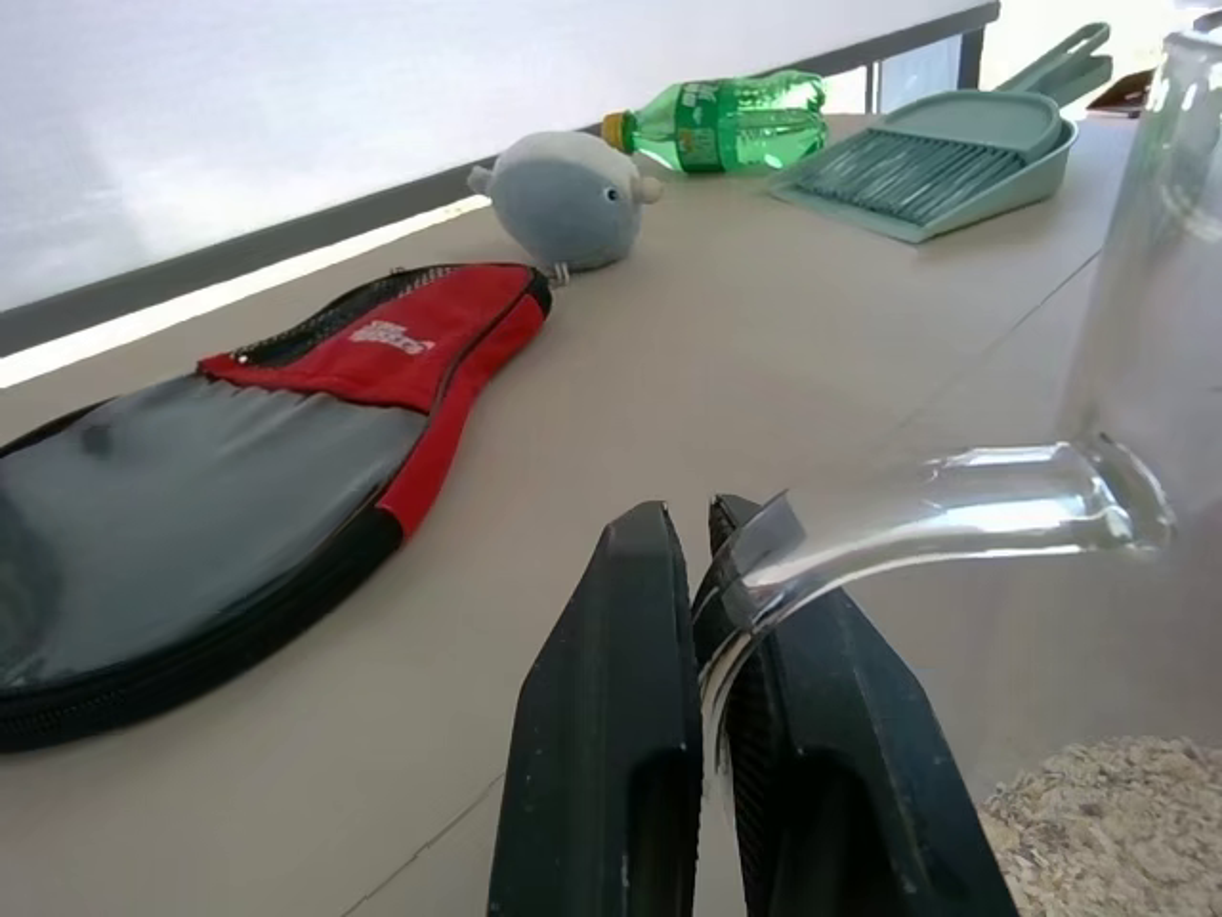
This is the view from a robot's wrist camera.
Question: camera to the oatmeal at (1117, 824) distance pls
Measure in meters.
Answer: 0.126m.

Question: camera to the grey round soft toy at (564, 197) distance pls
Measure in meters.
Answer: 0.395m.

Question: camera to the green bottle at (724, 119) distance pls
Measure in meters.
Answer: 0.529m.

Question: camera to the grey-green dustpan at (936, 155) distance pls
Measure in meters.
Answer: 0.442m.

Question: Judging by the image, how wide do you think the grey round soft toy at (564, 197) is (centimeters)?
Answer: 8.3cm.

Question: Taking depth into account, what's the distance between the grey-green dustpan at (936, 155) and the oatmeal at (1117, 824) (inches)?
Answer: 16.3in.

